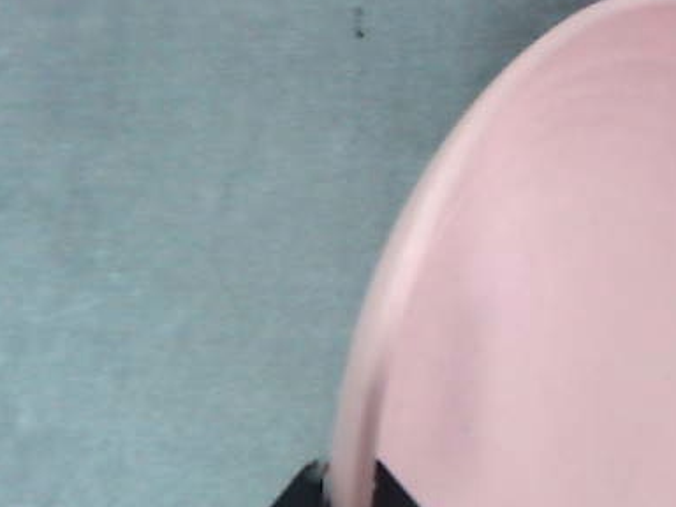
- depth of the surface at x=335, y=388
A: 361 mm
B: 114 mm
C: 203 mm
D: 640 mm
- A
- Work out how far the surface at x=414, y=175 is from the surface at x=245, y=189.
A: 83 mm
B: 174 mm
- A
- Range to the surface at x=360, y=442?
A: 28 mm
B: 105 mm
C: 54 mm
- B
